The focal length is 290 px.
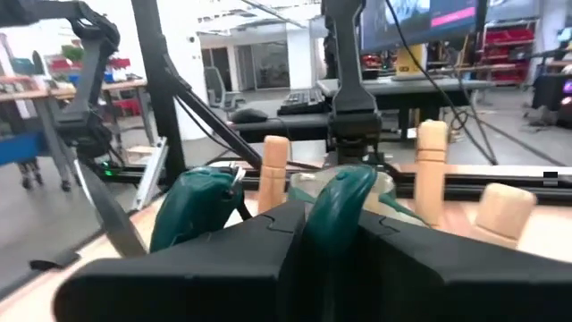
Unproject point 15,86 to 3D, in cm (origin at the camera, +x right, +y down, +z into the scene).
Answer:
(-237.8, -67.0, 253.8)

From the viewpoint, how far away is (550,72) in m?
4.040

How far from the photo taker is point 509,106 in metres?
4.610

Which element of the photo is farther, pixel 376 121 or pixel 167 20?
pixel 167 20

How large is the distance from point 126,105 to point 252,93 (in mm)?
1858

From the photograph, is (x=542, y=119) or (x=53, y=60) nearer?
(x=53, y=60)

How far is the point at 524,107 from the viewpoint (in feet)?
14.572

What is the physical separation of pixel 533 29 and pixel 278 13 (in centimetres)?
372.5

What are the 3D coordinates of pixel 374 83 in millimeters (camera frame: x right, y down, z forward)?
(288, -257, 946)

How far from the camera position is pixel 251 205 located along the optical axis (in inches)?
19.90

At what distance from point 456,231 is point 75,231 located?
255.3 cm

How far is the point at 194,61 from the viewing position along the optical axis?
3.973m

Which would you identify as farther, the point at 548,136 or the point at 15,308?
the point at 548,136

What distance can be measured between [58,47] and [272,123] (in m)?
3.732

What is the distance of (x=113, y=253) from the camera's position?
396mm

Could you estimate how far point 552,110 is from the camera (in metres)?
3.885

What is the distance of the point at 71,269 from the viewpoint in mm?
367
